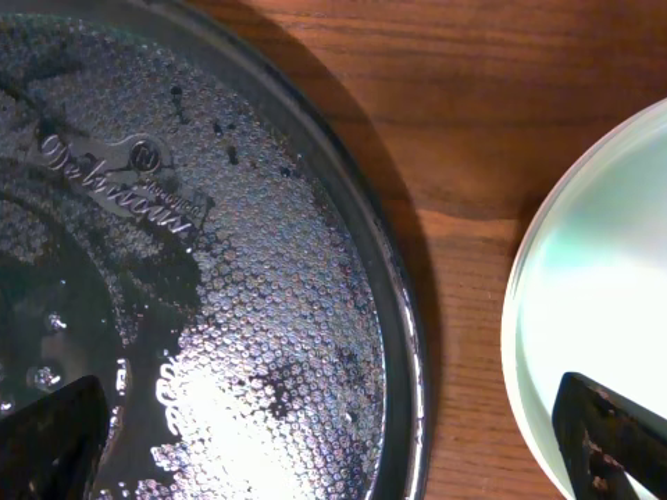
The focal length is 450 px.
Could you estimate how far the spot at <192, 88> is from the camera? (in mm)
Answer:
It's 186 mm away.
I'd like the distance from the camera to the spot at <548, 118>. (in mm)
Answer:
About 185 mm from the camera.
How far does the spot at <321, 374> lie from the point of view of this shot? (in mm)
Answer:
195 mm, roughly.
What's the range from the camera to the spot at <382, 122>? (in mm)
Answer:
189 mm or so.
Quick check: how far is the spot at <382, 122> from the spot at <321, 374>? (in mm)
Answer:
That's roughly 110 mm.
